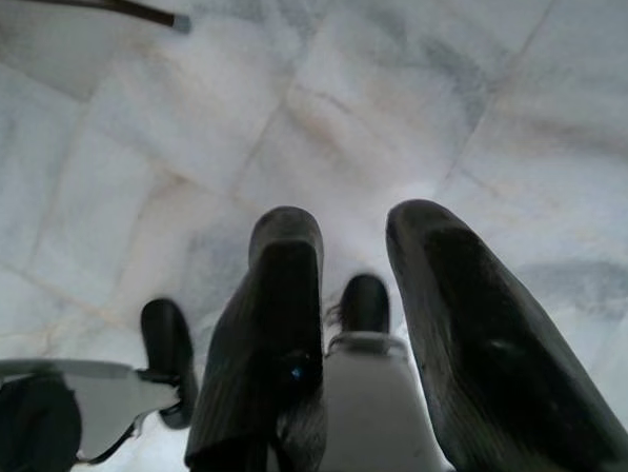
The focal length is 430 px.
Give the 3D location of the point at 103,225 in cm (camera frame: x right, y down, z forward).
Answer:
(-33.4, -1.6, 65.8)

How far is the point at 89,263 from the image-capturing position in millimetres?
658

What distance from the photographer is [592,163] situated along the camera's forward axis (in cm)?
62.5

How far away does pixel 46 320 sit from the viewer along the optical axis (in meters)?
0.660

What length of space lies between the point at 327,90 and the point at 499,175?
287 mm

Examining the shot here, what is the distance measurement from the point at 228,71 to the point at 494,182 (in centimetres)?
44.0

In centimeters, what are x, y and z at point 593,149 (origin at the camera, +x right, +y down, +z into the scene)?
(41.4, -12.9, 62.6)

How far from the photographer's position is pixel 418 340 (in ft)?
0.274

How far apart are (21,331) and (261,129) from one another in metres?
0.501

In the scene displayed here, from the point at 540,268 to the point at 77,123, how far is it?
0.751 meters

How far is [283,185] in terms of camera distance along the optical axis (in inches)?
25.30

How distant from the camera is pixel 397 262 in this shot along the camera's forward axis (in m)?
0.092

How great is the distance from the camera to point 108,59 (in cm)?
66.9

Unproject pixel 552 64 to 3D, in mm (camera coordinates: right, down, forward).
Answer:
(359, -257, 635)

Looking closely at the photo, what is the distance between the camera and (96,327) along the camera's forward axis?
0.656 m

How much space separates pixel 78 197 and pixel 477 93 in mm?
643

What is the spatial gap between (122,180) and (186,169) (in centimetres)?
10.6

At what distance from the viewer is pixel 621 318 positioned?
0.621 m
